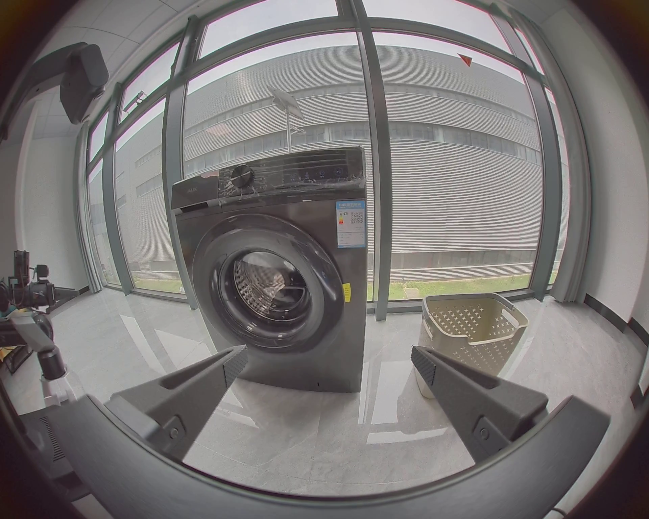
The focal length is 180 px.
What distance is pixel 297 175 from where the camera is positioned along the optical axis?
37.3cm

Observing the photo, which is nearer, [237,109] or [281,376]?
[281,376]

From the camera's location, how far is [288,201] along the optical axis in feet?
1.290

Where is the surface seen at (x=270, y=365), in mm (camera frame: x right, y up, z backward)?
(-206, -396, -584)

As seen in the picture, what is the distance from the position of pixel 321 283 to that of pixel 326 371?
0.345 m

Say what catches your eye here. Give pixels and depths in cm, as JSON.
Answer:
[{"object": "machine", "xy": [271, 271], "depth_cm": 50.6}, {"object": "basket", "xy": [472, 325], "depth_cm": 60.7}]

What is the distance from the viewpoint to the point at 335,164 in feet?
1.178

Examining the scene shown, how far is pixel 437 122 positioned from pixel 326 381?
1408 millimetres

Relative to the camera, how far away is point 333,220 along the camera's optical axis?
399 mm

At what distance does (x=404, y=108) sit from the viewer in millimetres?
742

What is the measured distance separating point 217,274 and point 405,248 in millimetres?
970

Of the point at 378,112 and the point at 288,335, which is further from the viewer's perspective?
the point at 378,112

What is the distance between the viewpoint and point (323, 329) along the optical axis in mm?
500

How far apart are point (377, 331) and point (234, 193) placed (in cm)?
96.1

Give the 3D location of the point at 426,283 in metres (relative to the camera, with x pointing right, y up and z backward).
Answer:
(0.681, -0.161, -1.084)

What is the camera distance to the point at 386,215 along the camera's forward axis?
0.861 m

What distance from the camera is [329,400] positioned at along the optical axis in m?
0.572

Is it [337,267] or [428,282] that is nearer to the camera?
[337,267]
